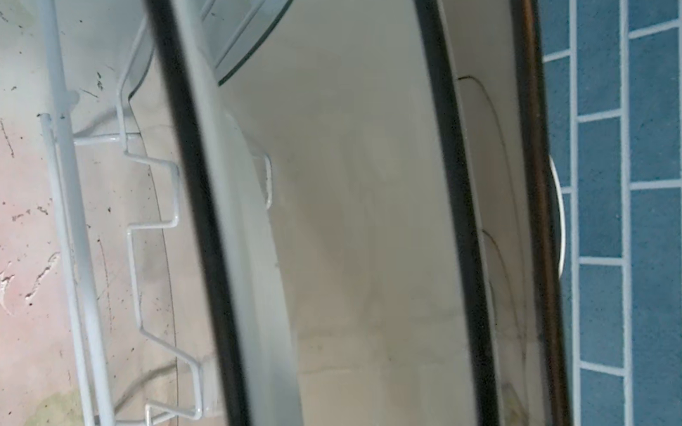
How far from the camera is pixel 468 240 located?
0.270 ft

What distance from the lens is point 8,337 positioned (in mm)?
214

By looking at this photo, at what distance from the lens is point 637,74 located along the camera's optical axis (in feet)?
1.55

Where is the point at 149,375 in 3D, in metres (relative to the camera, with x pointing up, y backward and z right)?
(-0.091, -0.269, -0.116)

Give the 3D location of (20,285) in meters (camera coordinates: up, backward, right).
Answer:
(-0.035, -0.219, -0.165)

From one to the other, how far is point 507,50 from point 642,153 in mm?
401

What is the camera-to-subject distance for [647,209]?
465 millimetres

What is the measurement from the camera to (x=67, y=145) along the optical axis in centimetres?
23.6

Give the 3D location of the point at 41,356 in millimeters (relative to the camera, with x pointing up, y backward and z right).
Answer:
(-71, -225, -158)

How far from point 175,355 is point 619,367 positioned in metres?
0.40

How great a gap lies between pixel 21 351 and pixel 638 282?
486mm

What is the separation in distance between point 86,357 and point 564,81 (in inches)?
19.26

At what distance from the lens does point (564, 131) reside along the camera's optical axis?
0.51 metres

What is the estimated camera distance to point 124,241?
260mm

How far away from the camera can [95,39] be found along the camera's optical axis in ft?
0.82

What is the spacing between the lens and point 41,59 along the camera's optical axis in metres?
0.23

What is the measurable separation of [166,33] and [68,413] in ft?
0.83
